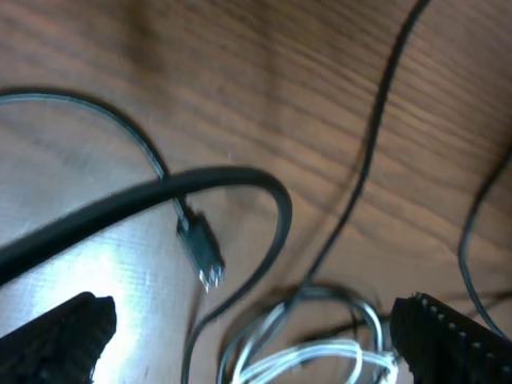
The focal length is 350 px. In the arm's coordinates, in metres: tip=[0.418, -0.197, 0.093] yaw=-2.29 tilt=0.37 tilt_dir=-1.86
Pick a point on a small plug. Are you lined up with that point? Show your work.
Small plug: at (194, 230)
Going straight down, the gripper lands at: (191, 201)
Offset right in the picture ≈ 0.001 m
Offset up in the picture ≈ -0.016 m
Picture right, in the arm's axes = (cos(yaw), sin(yaw)) = (cos(-2.29), sin(-2.29)) = (-0.659, -0.752)
Picture up, in the arm's axes = (-sin(yaw), cos(yaw)) = (0.752, -0.659)
Move = offset right × picture right + offset up × picture up = 0.001 × (-0.659, -0.752) + (-0.016) × (0.752, -0.659) = (-0.013, 0.010) m
Target = tip + move = (0.418, -0.197) + (-0.013, 0.010) = (0.405, -0.187) m
Length of the move = √((-0.013)² + 0.010²) = 0.016 m
Lined up (within 0.02 m)? 0.016 < 0.02, so yes
